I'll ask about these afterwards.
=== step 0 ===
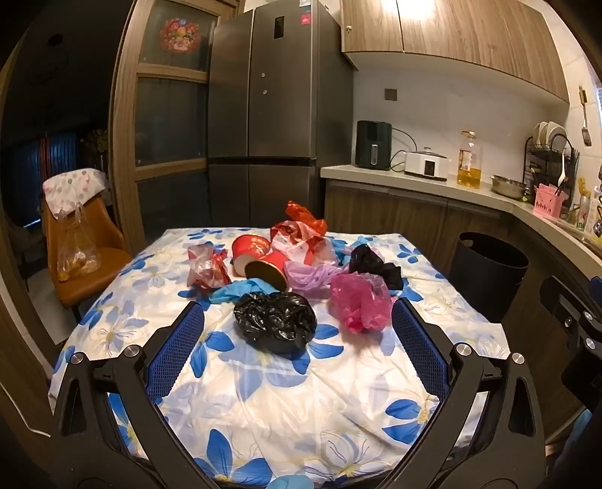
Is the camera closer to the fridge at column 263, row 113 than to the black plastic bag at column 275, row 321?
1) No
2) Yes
1
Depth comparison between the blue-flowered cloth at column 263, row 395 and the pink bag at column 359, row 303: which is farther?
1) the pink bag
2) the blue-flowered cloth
1
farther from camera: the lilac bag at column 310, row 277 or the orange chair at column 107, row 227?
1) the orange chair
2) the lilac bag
1
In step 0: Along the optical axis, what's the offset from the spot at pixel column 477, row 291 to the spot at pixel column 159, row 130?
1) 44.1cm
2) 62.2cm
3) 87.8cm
2
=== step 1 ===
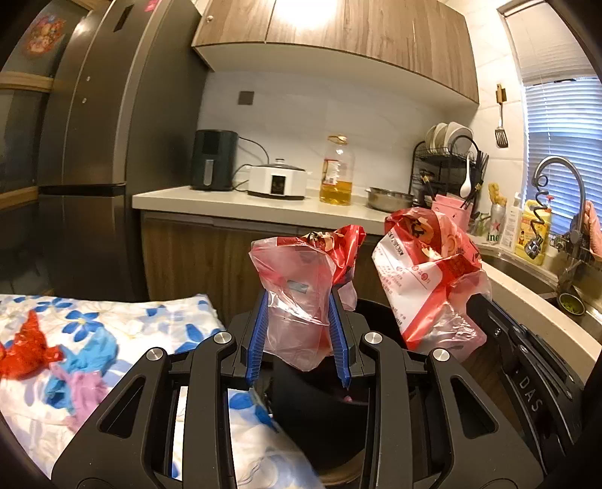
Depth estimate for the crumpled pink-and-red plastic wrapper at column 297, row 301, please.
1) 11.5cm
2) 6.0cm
1
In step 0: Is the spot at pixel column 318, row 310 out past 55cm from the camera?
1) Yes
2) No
2
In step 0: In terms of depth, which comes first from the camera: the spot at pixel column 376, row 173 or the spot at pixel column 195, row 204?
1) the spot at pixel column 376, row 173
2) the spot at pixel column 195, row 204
1
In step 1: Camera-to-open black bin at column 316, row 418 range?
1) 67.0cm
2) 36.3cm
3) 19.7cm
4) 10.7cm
3
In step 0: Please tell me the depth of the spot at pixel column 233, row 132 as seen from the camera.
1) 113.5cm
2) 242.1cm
1
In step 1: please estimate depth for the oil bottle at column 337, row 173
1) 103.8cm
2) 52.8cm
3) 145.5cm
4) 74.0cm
1
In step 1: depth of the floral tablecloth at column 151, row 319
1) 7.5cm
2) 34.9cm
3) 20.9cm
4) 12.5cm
2
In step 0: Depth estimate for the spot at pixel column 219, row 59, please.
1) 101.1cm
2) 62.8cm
1
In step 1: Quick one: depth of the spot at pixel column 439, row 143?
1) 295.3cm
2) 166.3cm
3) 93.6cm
3
